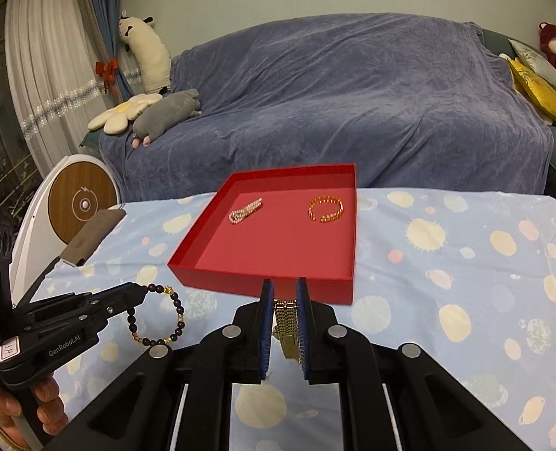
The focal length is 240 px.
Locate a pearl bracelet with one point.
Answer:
[246, 212]

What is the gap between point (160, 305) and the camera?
0.310 meters

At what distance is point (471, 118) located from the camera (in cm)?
59.8

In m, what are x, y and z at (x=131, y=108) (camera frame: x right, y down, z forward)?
(-0.875, -0.689, 1.105)

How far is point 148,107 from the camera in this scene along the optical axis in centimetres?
109.4

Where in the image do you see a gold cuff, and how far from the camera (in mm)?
(326, 210), 389 mm

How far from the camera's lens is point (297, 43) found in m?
0.987

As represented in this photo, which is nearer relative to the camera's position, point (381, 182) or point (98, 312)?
point (98, 312)

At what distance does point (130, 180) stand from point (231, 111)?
2.165 feet

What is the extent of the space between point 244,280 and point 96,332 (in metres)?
0.177

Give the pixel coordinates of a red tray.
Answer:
[257, 280]

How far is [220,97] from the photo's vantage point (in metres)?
1.249

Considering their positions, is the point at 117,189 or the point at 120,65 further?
the point at 120,65

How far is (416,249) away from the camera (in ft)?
0.949

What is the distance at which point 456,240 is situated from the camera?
0.910 feet

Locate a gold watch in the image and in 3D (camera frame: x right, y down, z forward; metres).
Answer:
(286, 325), at (0.004, 0.055, 0.125)

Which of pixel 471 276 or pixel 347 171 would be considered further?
pixel 347 171

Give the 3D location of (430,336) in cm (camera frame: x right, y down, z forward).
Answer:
(16.0, 11.9, 19.7)

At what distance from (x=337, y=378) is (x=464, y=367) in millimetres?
214

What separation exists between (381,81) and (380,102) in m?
0.233

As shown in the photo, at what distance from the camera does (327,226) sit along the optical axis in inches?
14.20
